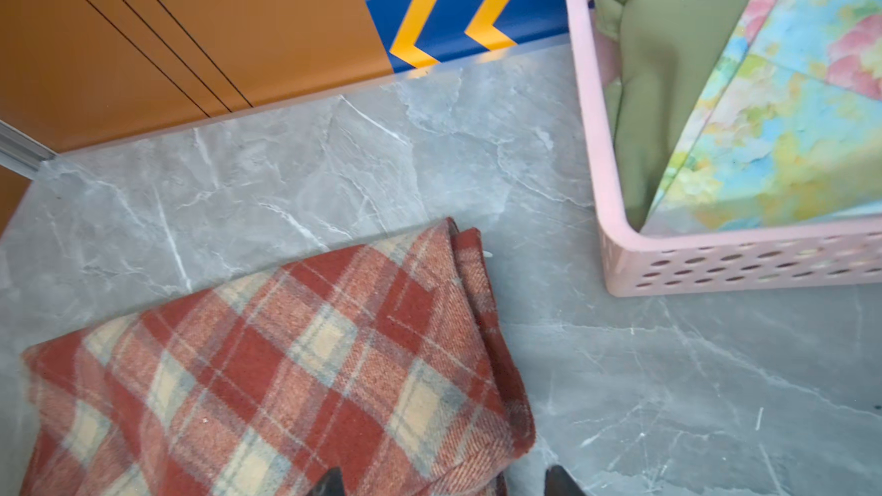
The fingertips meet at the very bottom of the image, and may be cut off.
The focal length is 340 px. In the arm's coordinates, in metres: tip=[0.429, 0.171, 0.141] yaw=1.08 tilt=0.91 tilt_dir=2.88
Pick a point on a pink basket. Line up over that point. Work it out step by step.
Pink basket: pixel (754, 268)
Spot straight below the gripper: (489, 468)
Gap right in the picture ≈ 0.138 m
Gap up in the picture ≈ 0.083 m
Picture right, in the arm's axes = (cos(yaw), sin(yaw)) = (cos(1.08), sin(1.08)) = (0.471, 0.882)
Picture up, in the arm's axes = (-sin(yaw), cos(yaw)) = (-0.882, 0.471)
Move = gap right × picture right + gap up × picture up = 0.138 × (0.471, 0.882) + 0.083 × (-0.882, 0.471) = (-0.008, 0.161) m
New position = tip + move = (0.429, 0.171) + (-0.008, 0.161) = (0.421, 0.332) m
Distance to move = √((-0.008)² + 0.161²) = 0.161 m
Lined up before the move (within 0.02 m)? 0.161 ≥ 0.02, so no
